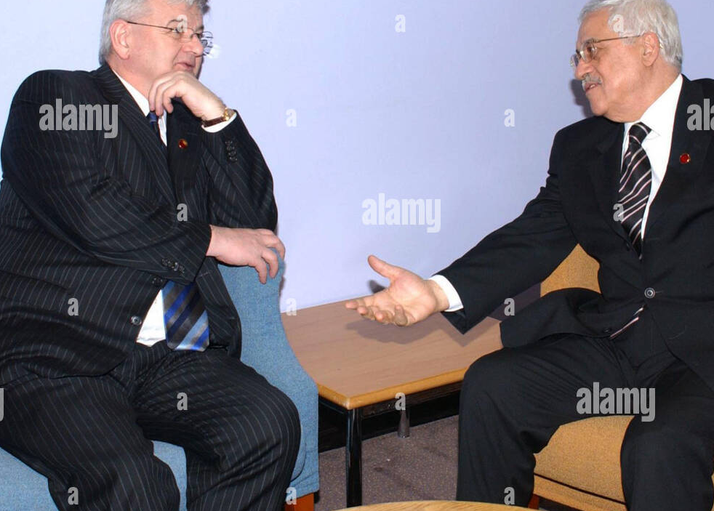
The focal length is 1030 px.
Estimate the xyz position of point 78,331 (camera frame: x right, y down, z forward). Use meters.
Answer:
(-0.66, 0.18, 2.47)

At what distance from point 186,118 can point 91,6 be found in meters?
0.46

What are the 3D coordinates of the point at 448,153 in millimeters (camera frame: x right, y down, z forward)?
(337, -373, 3783)

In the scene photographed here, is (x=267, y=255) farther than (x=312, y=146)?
No

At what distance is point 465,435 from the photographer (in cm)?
262

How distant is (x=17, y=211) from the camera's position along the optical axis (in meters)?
2.58

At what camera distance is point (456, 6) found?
12.1 feet

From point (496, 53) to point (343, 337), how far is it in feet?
4.20

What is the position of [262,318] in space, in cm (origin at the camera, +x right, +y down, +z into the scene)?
(-26, 17, 283)

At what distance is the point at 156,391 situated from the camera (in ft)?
8.41

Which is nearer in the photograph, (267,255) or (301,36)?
(267,255)

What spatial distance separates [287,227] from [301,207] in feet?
0.27

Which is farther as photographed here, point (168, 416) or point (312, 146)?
point (312, 146)

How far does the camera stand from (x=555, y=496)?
2749 mm

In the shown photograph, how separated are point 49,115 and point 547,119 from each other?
6.98 feet

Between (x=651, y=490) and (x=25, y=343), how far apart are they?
1.46 metres

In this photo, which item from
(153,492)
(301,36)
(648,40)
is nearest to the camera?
(153,492)

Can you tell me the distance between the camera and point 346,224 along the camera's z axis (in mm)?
3576

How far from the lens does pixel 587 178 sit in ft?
9.28

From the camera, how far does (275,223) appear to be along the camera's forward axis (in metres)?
2.93

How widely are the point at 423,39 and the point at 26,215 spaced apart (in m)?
1.62

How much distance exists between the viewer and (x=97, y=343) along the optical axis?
8.14 feet

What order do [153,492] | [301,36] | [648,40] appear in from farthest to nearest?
[301,36] → [648,40] → [153,492]
